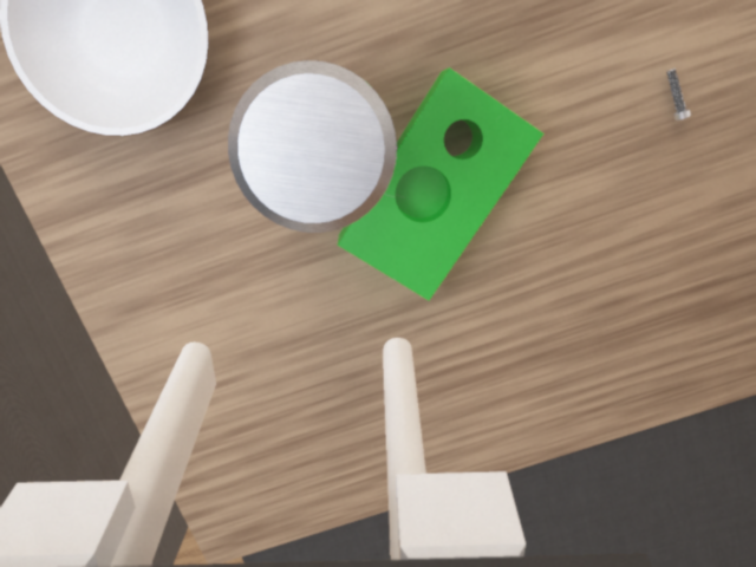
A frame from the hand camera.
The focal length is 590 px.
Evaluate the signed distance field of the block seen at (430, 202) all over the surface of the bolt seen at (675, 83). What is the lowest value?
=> 0.07 m
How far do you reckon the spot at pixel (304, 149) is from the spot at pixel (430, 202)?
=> 0.14 m
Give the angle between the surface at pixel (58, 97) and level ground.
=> 63 deg
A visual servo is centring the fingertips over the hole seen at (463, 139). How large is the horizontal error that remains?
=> 0.08 m
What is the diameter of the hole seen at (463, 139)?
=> 0.02 m
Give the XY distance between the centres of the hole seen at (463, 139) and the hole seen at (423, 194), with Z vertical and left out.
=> 0.03 m
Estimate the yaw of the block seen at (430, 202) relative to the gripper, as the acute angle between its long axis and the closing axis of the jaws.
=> 56 deg
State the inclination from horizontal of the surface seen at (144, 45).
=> 0 deg
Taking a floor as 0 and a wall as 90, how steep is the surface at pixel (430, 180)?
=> 0 deg
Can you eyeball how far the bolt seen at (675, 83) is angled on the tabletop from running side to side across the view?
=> 67 deg
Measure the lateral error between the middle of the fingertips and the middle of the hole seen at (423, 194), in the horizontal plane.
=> 0.05 m
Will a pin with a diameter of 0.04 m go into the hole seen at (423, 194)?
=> no
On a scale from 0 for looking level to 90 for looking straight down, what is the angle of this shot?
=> 74 deg
